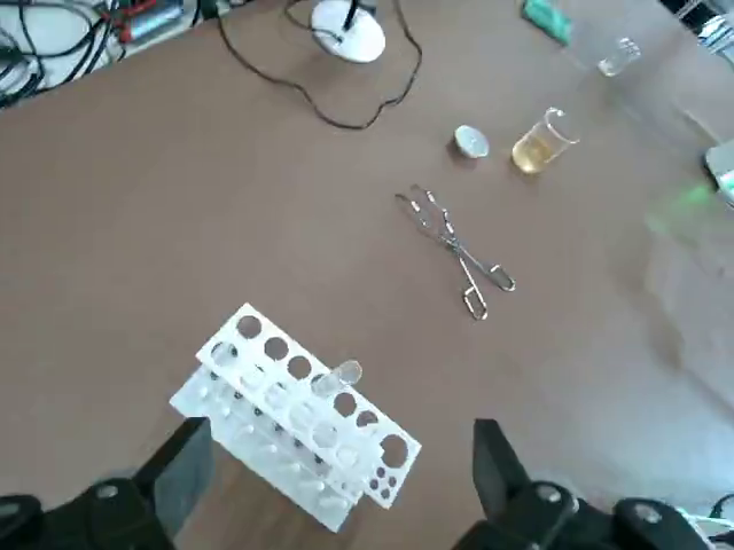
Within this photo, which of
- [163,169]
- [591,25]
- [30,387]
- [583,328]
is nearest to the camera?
[30,387]

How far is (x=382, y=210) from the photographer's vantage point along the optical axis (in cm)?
66.8

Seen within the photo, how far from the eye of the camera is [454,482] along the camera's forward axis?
0.54m

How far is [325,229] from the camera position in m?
0.61

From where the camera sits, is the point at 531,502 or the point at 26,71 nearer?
the point at 531,502

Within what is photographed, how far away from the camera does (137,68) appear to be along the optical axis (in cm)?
59.9

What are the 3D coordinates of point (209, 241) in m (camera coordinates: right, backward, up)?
(-0.194, -0.540, 0.049)

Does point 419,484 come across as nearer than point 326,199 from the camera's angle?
Yes

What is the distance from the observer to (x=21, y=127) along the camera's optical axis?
50.5cm

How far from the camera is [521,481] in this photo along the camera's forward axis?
0.10 meters

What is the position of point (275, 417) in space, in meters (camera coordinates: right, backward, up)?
(-0.082, -0.393, -0.121)

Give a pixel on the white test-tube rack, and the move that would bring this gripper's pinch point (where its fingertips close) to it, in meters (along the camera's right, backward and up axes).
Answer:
(294, 417), offset (-0.059, -0.243, -0.072)

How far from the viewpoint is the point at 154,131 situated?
1.874 ft

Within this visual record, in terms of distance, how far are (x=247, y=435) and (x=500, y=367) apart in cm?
36.6

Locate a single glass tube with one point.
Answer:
(342,376)

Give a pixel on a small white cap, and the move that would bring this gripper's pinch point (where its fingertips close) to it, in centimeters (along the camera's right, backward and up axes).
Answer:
(470, 140), offset (18.8, -62.8, 30.0)

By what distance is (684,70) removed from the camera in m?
1.37

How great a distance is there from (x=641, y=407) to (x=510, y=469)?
2.463ft

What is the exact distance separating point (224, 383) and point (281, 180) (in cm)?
29.3

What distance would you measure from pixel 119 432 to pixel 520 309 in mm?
557
